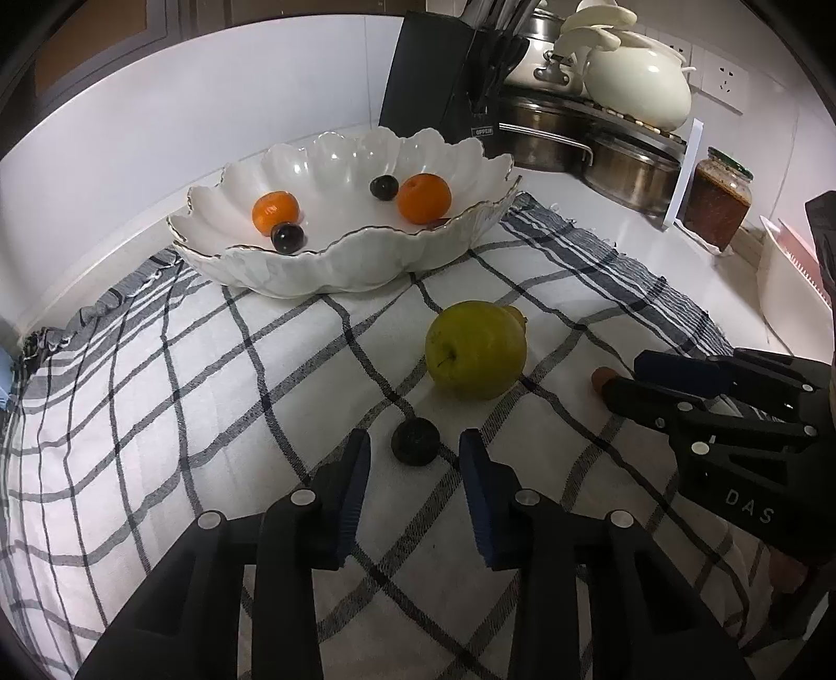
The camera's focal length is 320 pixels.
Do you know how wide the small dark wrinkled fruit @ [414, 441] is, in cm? 2.2 centimetres
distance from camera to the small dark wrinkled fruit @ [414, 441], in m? 0.136 metres
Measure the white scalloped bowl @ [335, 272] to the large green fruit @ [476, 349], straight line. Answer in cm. 8.1 centimetres
